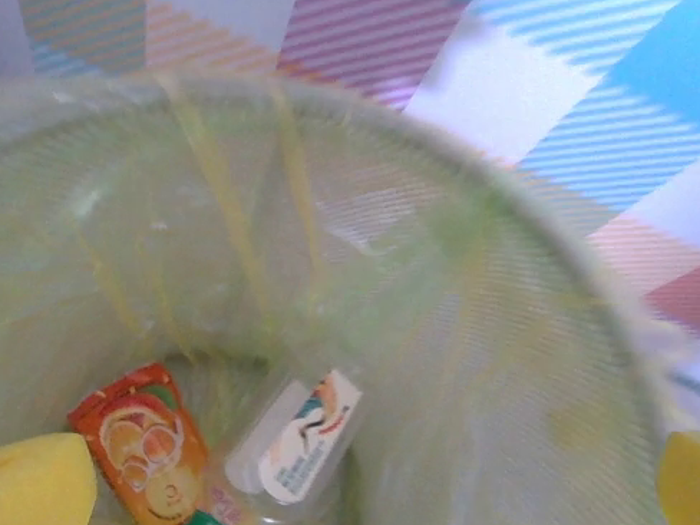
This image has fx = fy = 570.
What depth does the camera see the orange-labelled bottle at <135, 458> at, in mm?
335 mm.
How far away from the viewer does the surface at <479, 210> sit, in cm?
22.0 cm.
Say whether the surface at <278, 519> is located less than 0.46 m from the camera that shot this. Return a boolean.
True
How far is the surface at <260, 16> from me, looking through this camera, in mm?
335 mm.
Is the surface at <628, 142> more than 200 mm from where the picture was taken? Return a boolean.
True
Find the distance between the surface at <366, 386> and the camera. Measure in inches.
13.9 in.
